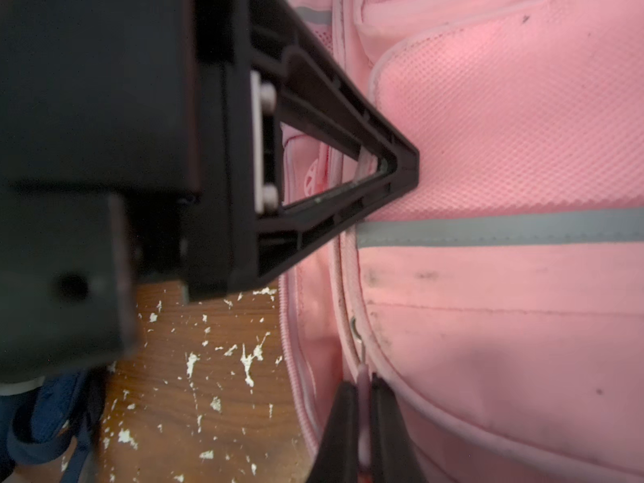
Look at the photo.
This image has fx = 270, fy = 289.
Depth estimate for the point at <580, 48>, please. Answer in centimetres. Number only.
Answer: 8.3
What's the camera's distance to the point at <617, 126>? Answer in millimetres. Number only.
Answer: 76
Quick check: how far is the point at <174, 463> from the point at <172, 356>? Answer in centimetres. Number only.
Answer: 7.4
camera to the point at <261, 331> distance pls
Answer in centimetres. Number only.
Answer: 20.7
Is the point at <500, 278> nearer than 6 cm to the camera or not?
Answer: no
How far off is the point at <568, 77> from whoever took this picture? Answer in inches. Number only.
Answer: 3.3
